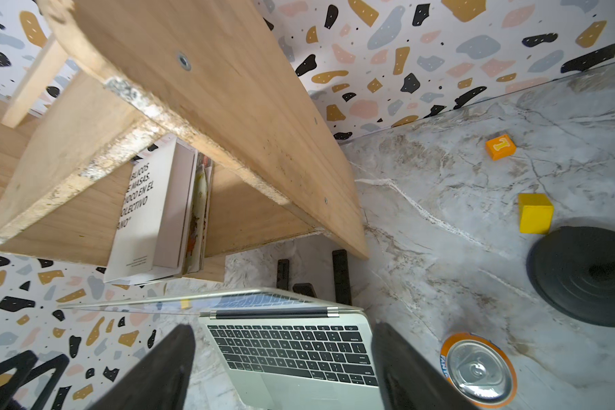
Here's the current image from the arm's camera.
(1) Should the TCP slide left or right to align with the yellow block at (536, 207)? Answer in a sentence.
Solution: That's right.
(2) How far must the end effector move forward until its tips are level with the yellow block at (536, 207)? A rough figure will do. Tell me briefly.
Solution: Close to 0.23 metres.
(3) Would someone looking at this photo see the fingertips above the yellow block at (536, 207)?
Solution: No.
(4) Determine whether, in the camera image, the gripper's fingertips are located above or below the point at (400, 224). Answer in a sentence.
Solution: The gripper's fingertips appear below the point at (400, 224) in the camera image.
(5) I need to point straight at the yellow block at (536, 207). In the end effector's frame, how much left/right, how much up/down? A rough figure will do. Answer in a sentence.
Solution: Move 0.35 metres right and 0.06 metres down.
